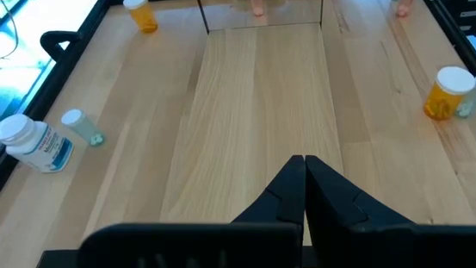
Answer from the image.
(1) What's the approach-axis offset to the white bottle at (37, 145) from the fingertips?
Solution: 23.3 centimetres
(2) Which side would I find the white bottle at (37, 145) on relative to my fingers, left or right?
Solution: left
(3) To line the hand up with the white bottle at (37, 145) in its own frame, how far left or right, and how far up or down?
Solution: 32.7 centimetres to the left; 9.6 centimetres down
